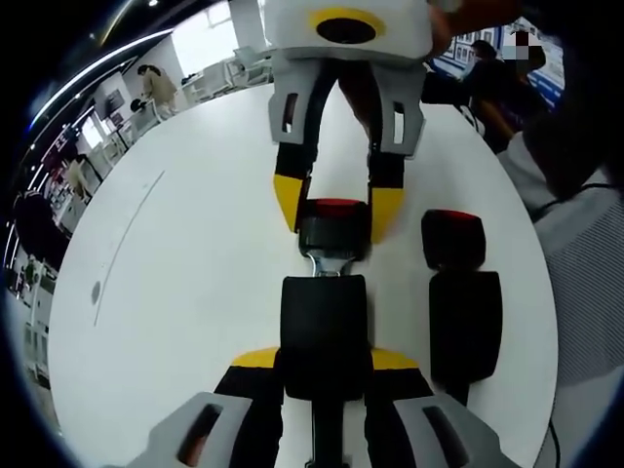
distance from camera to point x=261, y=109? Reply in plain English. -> Measured from the camera, point x=261, y=109 is 33.8 centimetres away.
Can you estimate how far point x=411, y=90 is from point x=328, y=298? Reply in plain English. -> Taking depth into account, point x=328, y=298 and point x=411, y=90 are 13.4 centimetres apart.
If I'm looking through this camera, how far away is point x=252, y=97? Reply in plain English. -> Point x=252, y=97 appears at a camera distance of 40.2 centimetres.
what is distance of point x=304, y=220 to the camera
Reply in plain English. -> The depth of point x=304, y=220 is 14.9 centimetres.
